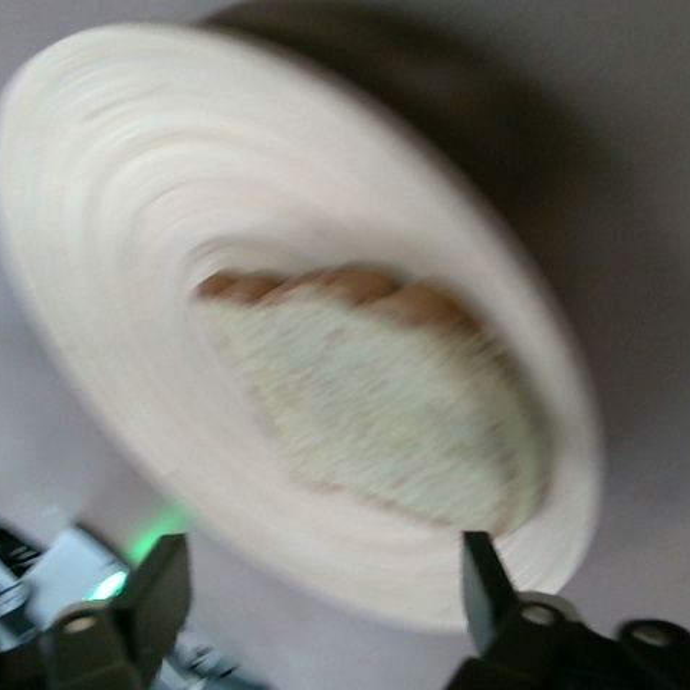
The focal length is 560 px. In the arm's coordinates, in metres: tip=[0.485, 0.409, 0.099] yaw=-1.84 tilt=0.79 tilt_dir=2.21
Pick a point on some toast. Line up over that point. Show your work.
Toast: at (373, 403)
Spot straight below the gripper: (416, 420)
Error right in the picture ≈ -0.020 m
Error up in the picture ≈ -0.002 m
Picture right, in the arm's axes = (cos(yaw), sin(yaw)) = (cos(-1.84), sin(-1.84)) = (-0.266, -0.964)
Picture up, in the arm's axes = (-sin(yaw), cos(yaw)) = (0.964, -0.266)
Move = error right × picture right + error up × picture up = -0.020 × (-0.266, -0.964) + (-0.002) × (0.964, -0.266) = (0.003, 0.020) m
New position = tip + move = (0.485, 0.409) + (0.003, 0.020) = (0.488, 0.429) m
Length of the move = √(0.003² + 0.020²) = 0.02022 m
Lined up already (within 0.02 m)? 0.02022 ≥ 0.02, so no
